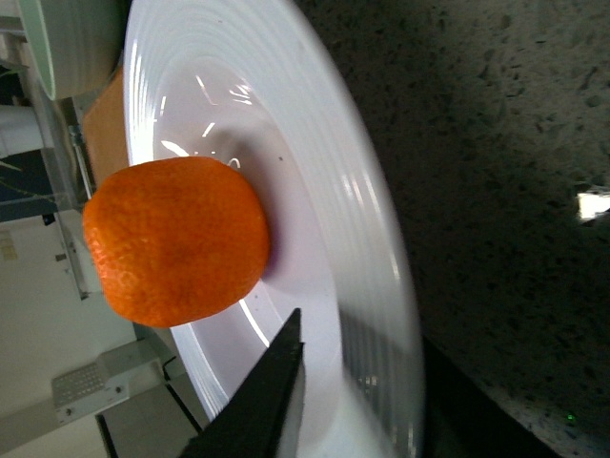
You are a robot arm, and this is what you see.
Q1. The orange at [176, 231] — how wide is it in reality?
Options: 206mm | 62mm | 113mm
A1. 62mm

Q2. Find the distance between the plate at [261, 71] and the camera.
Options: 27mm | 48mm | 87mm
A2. 87mm

